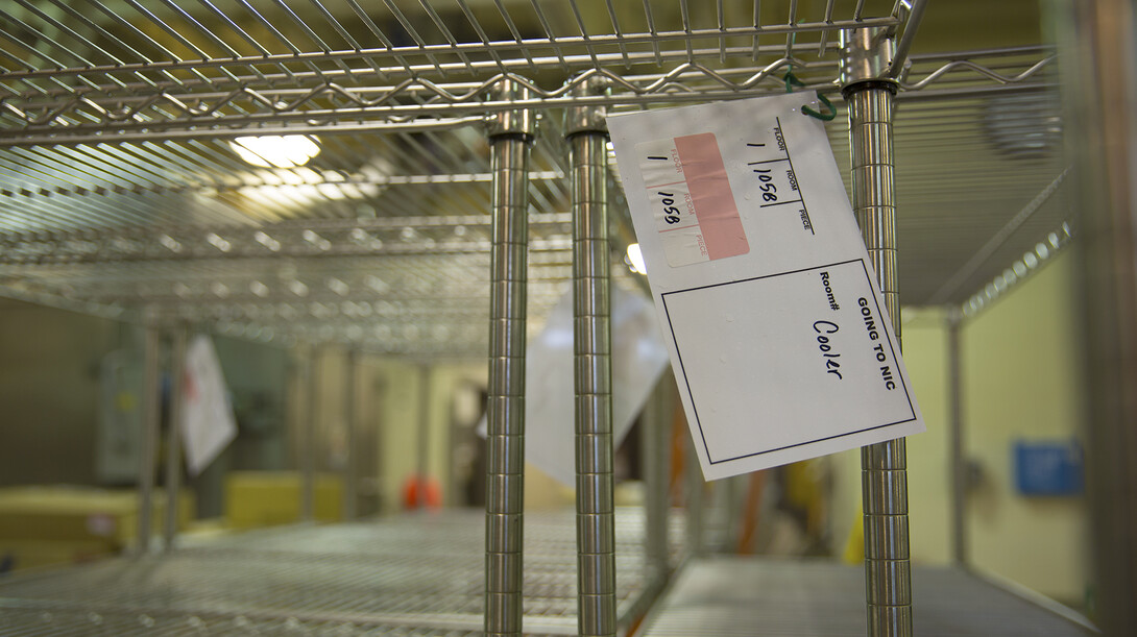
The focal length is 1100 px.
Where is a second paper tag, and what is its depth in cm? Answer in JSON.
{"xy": [761, 285], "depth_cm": 62.8}
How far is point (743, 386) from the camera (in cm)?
61.7
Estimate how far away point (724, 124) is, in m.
0.653
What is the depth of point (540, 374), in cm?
85.8
